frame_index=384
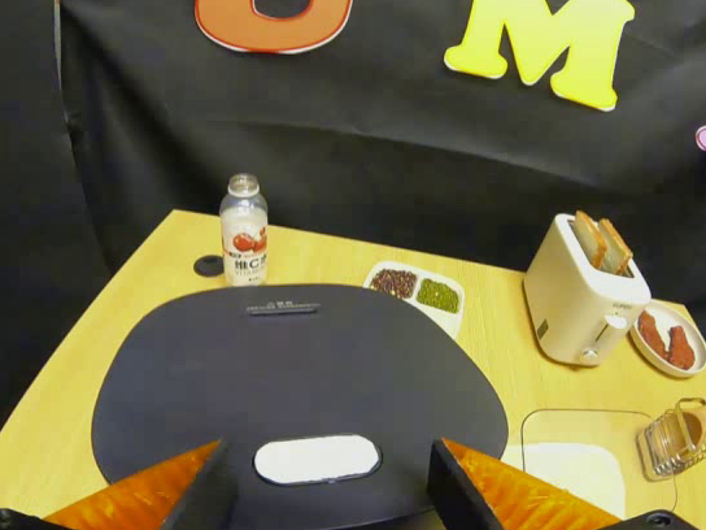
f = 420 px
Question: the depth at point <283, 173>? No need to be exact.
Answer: 73 centimeters

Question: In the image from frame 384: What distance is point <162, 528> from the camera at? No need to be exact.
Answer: 8 centimeters

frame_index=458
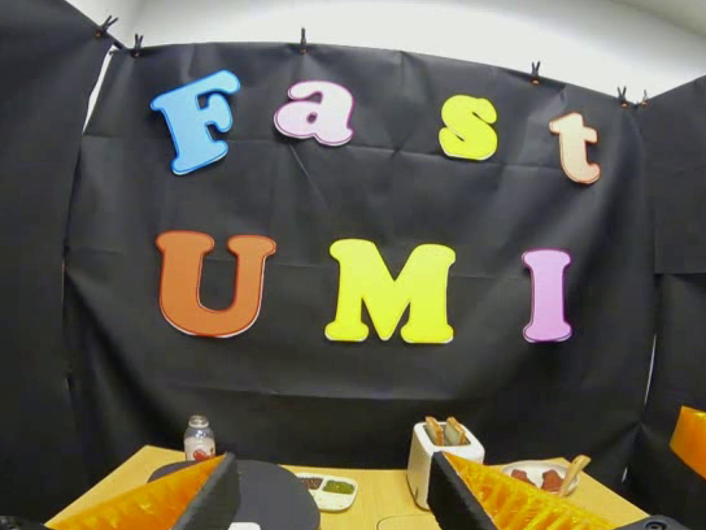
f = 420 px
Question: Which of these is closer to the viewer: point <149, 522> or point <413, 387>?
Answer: point <149, 522>

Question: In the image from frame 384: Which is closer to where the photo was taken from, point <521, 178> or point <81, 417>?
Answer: point <81, 417>

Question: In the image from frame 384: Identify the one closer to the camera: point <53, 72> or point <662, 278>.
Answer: point <53, 72>

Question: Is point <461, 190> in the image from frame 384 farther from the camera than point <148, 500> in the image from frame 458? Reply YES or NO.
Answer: YES

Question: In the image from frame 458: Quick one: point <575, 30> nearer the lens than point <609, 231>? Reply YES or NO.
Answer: NO

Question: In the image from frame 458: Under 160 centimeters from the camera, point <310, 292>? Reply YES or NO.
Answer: YES

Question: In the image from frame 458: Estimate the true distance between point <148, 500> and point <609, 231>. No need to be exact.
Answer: 125 centimeters

